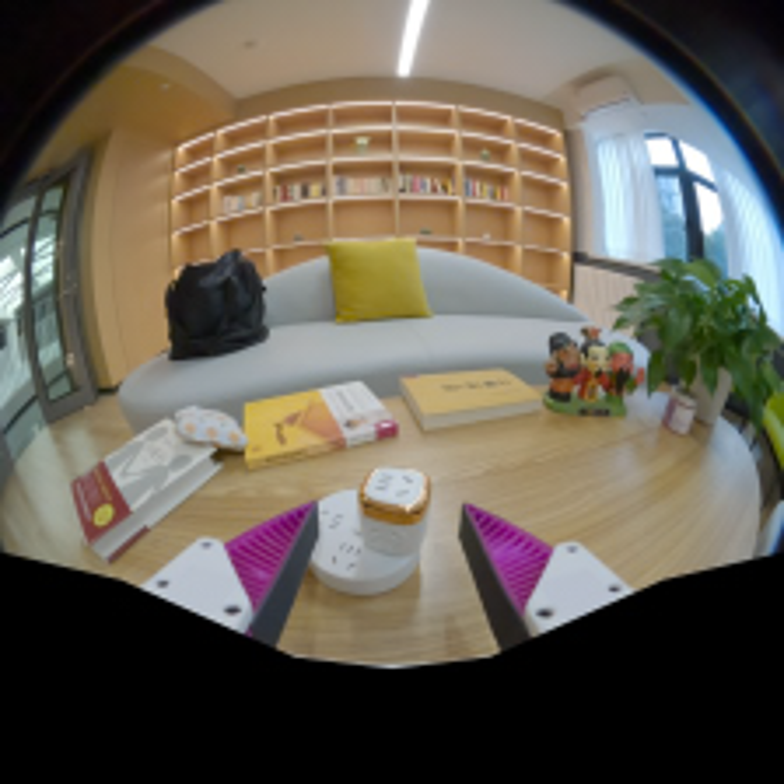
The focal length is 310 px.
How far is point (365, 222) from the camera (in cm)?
238.9
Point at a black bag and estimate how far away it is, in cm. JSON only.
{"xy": [215, 309], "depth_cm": 80.2}
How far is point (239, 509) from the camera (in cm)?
27.1
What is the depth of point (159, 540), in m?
0.209
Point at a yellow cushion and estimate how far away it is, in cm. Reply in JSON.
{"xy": [372, 281], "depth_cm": 117.2}
